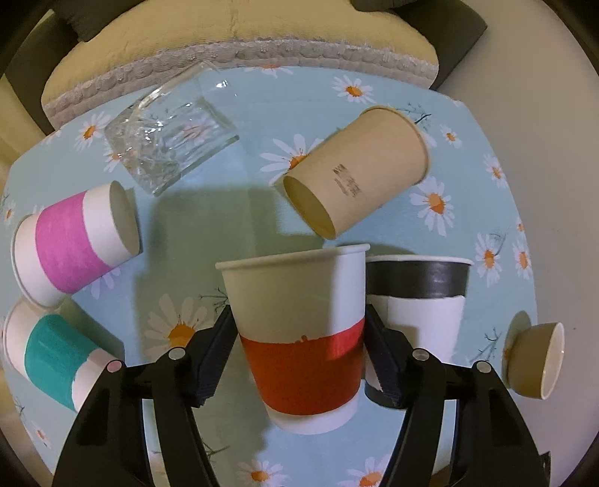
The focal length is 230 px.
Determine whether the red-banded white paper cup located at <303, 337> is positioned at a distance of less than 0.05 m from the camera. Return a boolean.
False
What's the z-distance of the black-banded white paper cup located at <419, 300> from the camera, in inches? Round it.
4 in.
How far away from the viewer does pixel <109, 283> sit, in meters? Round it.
0.13 m.
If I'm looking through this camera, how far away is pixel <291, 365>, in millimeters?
84 mm.
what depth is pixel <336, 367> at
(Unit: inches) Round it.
3 in.
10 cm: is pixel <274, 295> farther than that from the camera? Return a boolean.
False
